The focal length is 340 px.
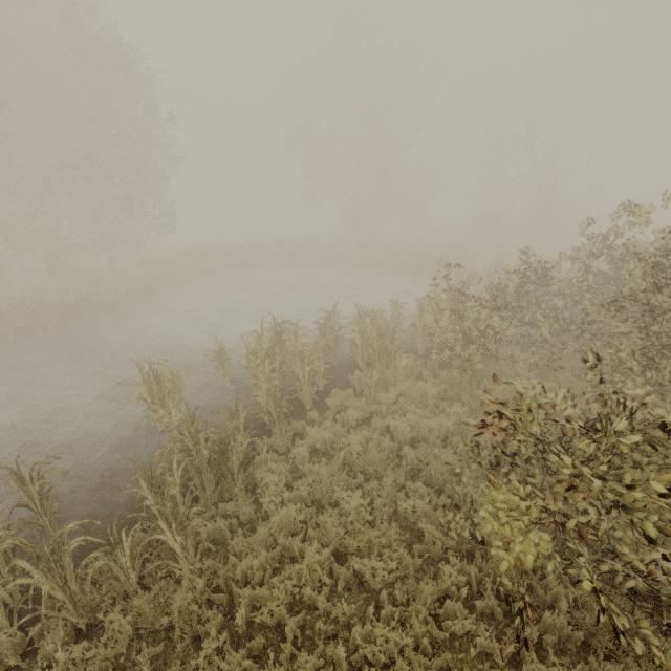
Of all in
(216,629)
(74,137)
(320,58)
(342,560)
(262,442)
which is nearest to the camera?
(216,629)

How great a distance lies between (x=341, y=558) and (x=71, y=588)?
369 cm

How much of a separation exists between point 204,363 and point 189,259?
1428cm

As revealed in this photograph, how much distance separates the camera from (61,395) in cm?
1023

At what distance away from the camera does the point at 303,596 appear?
4875 millimetres

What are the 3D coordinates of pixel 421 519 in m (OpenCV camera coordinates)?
(1.39, 2.95, 5.38)

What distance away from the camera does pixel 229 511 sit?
5.99 meters

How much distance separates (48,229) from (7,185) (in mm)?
2604

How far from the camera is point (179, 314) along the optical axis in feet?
55.5

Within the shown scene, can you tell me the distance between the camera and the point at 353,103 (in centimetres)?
3023

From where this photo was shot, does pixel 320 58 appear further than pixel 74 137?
Yes

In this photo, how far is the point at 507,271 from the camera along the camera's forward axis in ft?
32.7

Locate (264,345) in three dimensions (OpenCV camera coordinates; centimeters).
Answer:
(-207, 29, 984)

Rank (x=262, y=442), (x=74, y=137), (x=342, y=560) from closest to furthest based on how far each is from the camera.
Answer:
(x=342, y=560), (x=262, y=442), (x=74, y=137)

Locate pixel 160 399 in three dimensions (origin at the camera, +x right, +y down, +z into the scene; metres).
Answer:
(-4.28, 1.58, 8.23)

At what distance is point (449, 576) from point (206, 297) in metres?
18.2

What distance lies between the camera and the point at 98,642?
4359 millimetres

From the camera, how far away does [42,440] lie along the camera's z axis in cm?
834

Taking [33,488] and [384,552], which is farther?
[33,488]

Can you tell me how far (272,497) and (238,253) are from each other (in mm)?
23169

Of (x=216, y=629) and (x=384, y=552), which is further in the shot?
(x=384, y=552)
